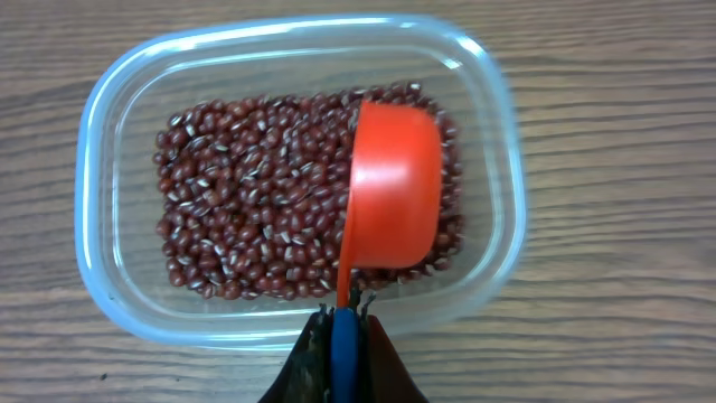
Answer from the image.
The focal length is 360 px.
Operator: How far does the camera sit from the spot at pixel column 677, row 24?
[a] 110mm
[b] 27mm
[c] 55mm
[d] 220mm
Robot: d
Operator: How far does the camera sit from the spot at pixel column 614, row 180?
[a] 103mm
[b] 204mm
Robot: b
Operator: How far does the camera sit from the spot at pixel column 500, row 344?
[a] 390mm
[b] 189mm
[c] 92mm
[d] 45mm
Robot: b
